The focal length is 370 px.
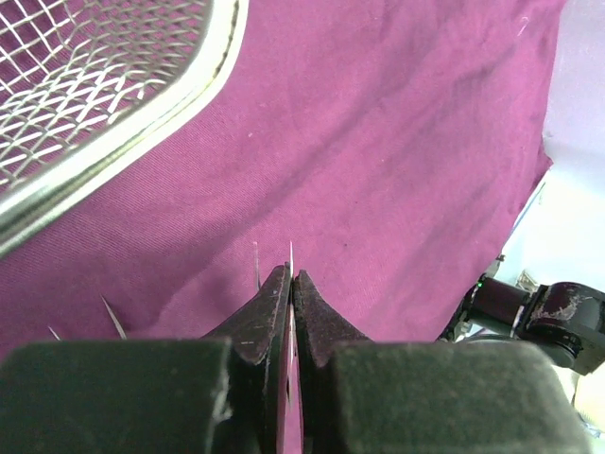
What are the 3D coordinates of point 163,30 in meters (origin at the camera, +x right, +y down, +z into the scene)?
(-0.027, -0.040, 0.074)

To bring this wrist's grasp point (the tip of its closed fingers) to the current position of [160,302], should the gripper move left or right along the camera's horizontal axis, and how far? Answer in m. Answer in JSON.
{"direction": "left", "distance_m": 0.052}

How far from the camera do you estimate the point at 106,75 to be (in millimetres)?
80

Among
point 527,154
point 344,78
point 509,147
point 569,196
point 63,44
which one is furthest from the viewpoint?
point 569,196

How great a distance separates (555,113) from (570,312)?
325 mm

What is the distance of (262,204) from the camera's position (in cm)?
17.1

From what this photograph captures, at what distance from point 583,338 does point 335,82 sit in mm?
368

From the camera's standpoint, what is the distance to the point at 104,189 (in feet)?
0.39

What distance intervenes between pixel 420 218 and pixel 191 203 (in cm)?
21.3

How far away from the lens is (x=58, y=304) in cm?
11.8

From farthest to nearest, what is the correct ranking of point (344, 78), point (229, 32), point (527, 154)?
point (527, 154), point (344, 78), point (229, 32)

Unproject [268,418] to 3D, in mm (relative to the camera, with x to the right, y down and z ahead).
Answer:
(-4, 32, 62)

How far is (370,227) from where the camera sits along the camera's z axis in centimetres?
25.0

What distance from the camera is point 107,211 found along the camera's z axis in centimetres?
12.1

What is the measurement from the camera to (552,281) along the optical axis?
0.73 metres

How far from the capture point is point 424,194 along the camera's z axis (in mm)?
297

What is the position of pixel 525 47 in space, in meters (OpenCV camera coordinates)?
(0.232, -0.183, 0.370)

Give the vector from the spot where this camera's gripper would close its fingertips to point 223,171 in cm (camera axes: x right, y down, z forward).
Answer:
(-2.7, -4.2, 0.1)

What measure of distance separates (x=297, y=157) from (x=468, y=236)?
0.30m

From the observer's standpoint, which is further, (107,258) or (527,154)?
(527,154)

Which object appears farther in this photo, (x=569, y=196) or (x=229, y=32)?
(x=569, y=196)

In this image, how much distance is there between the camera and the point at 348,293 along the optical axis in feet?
0.82

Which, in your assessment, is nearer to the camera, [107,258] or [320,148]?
[107,258]

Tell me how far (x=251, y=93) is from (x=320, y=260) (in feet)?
0.35

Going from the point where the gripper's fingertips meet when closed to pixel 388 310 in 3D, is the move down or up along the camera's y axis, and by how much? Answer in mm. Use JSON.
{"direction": "down", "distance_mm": 48}

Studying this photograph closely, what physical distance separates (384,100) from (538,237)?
631 mm

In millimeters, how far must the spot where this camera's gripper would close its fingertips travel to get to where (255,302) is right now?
46
